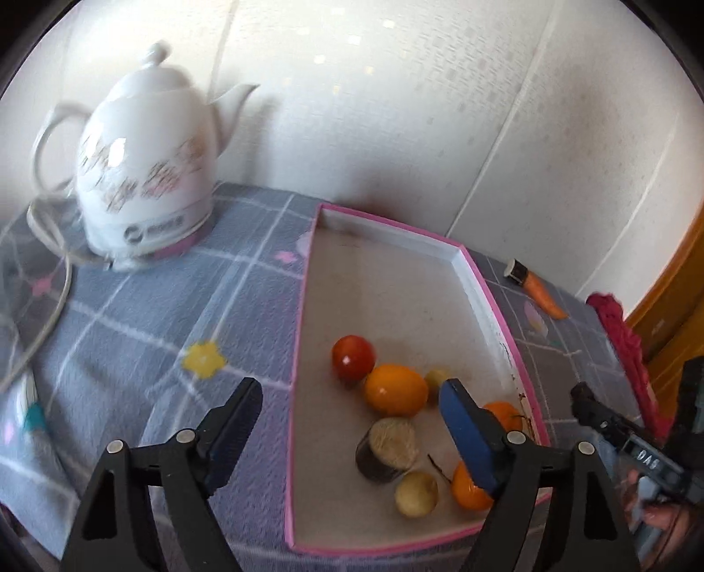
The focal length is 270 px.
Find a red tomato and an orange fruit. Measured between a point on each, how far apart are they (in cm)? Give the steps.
Red tomato: pixel (353, 354), depth ≈ 16.3 cm
Orange fruit: pixel (394, 390), depth ≈ 14.8 cm
Offset in the image plane ≈ 3.0 cm
Depth offset = 16.3 − 14.8 = 1.5 cm
Straight-line distance = √(offset in the image plane² + depth offset²) = √(3.0² + 1.5²) = 3.4 cm
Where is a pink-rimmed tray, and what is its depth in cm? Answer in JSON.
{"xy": [401, 287], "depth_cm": 26.4}
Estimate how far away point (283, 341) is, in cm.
18.2
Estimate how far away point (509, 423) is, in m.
0.143
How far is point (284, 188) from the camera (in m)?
0.350
